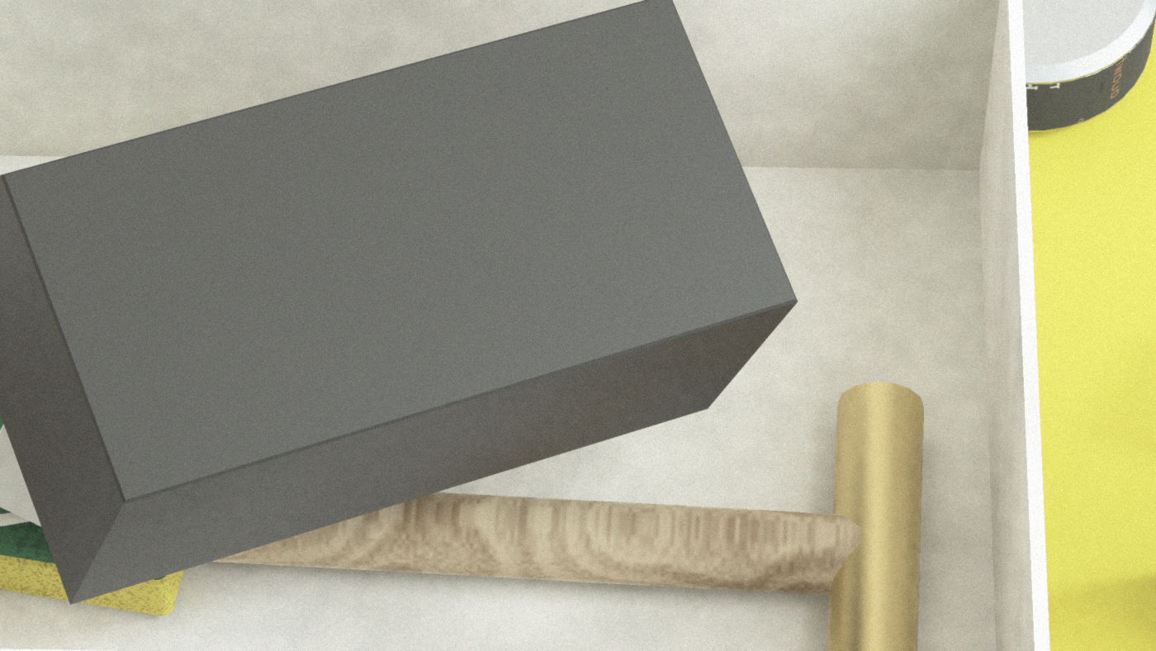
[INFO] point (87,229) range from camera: 1.3 metres.
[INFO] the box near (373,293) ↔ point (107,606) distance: 0.2 metres.
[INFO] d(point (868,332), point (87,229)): 0.3 metres.
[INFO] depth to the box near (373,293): 1.3 metres.
